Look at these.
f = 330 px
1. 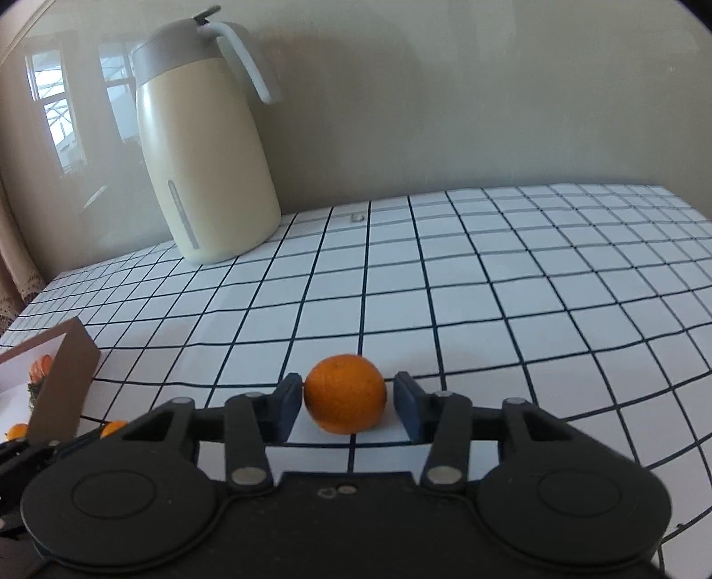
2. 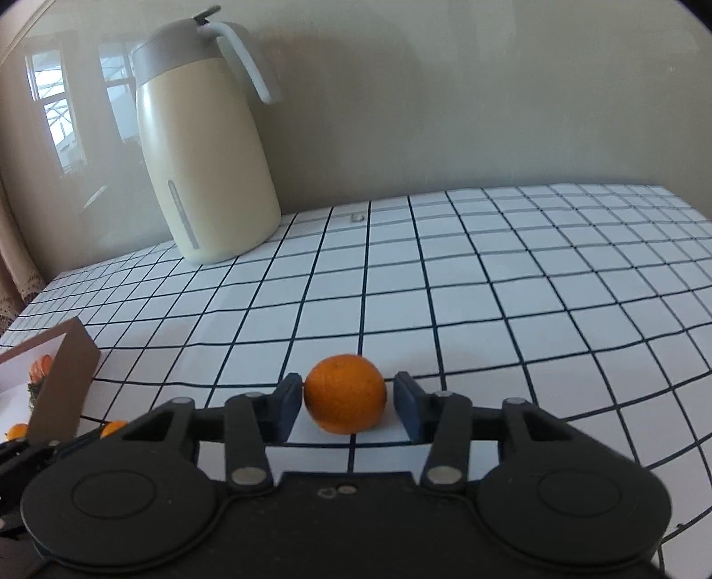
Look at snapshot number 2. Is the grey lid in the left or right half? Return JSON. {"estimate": "left"}
